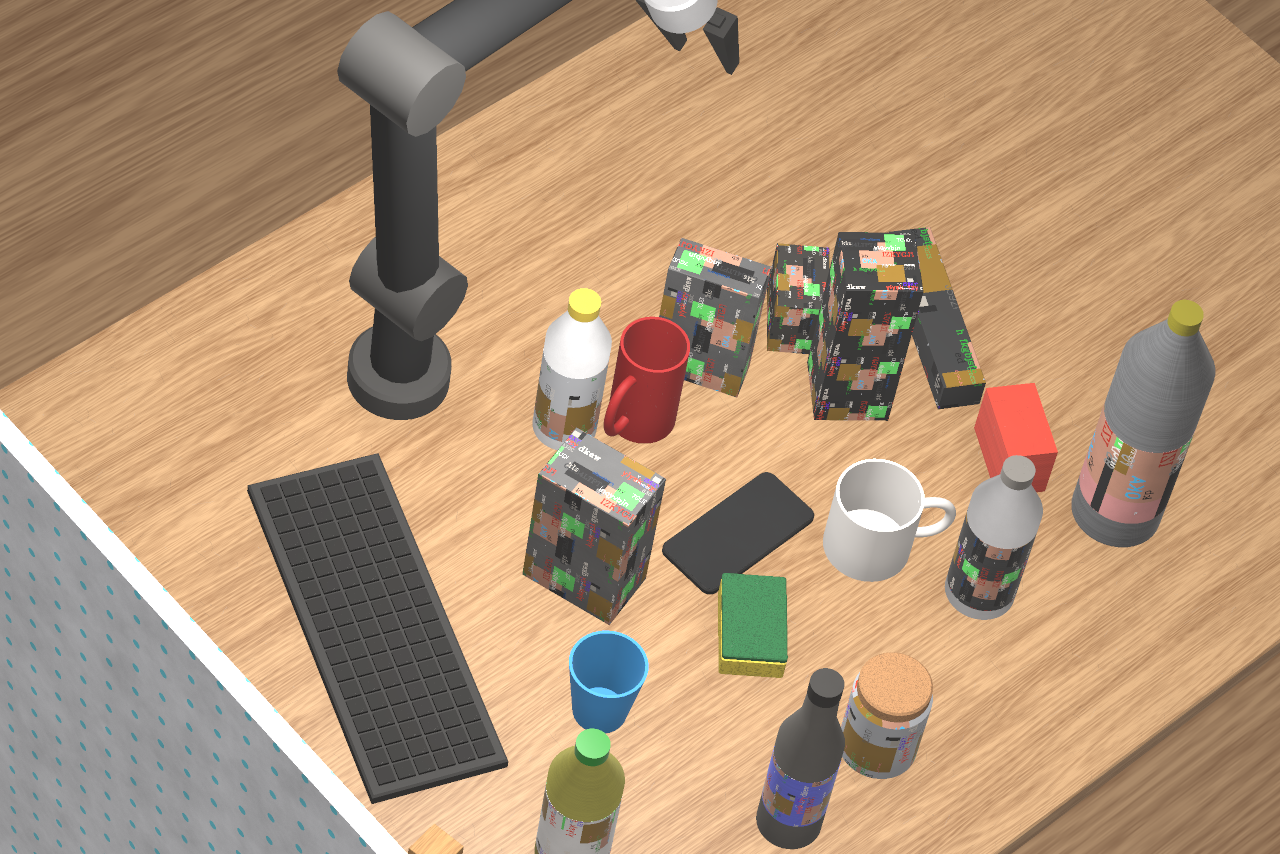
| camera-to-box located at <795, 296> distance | 3.88 metres |
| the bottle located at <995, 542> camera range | 3.67 metres |
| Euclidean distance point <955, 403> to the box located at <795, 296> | 0.19 metres |
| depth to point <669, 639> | 3.72 metres |
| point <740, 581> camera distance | 3.73 metres |
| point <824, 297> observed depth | 3.84 metres |
